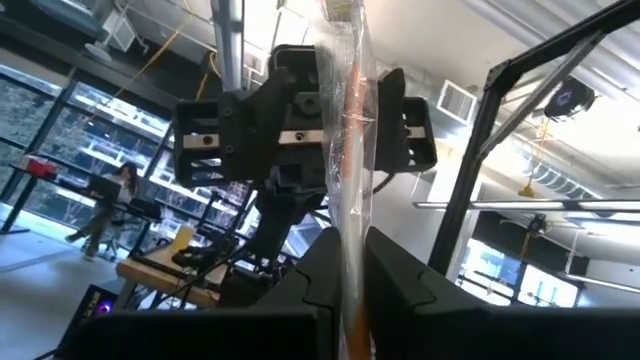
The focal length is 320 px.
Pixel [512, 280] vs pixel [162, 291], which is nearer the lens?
pixel [162, 291]

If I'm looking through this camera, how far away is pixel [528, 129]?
10.5 ft

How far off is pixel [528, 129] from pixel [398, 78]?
12.0 ft

